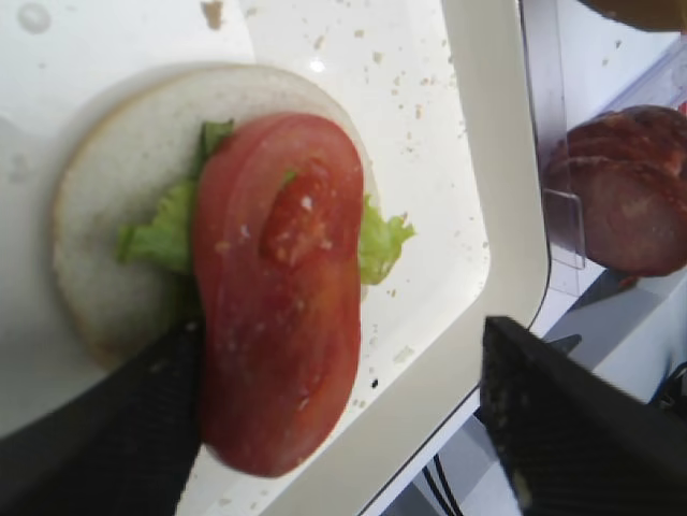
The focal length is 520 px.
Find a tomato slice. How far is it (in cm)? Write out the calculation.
Location: (275, 241)
Edges: (273, 475), (279, 114)
Span in the image = sqrt((279 - 273)^2 + (475 - 114)^2) = 361 px
Real span: about 8.0 cm
Depth = focal length * real span / span in the image = 520 * 8.0 / 361 = 11.5 cm
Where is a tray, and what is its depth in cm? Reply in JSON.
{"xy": [75, 56], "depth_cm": 11.6}
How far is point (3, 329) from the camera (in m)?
0.12
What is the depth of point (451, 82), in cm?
19.2
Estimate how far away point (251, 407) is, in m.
0.11
